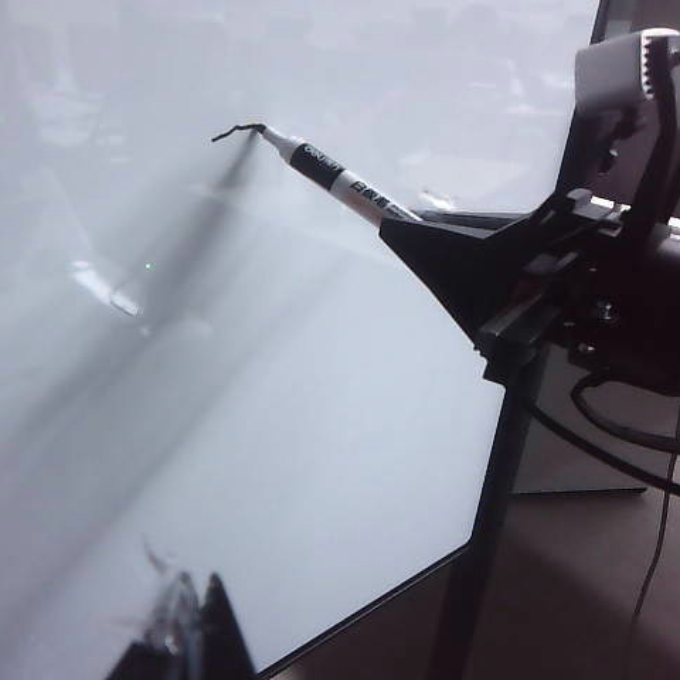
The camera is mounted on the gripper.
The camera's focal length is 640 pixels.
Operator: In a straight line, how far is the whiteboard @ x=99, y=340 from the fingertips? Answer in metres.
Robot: 0.253 metres
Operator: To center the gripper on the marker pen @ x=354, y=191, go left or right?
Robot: right
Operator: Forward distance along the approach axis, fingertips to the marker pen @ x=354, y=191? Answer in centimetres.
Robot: 25.1 centimetres
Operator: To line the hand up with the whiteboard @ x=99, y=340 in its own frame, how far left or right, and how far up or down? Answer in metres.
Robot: 0.075 metres left / 0.082 metres down
